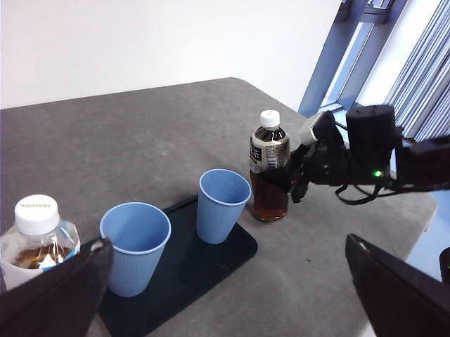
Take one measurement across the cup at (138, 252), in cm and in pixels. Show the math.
Real span ≈ 12.1 cm
Edge pixels: (131, 202), (144, 289)
Span in the image = √((144 - 131)² + (289 - 202)²) = 88 px
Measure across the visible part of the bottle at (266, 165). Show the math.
Real span ≈ 5.9 cm
Edge pixels: (250, 165), (284, 165)
Span in the image = 284 - 250 = 34 px
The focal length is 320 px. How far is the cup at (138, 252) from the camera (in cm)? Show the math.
Depth = focal length × real span / span in the image = 320 × 12.1 / 88 = 44.0 cm
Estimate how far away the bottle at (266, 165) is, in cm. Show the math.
Depth = focal length × real span / span in the image = 320 × 5.9 / 34 = 55.5 cm
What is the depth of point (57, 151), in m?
0.63
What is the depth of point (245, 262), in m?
0.53
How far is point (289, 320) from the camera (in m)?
0.47
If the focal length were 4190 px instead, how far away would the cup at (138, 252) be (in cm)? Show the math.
Depth = focal length × real span / span in the image = 4190 × 12.1 / 88 = 576.1 cm
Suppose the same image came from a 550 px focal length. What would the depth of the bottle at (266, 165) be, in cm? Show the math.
Depth = focal length × real span / span in the image = 550 × 5.9 / 34 = 95.4 cm
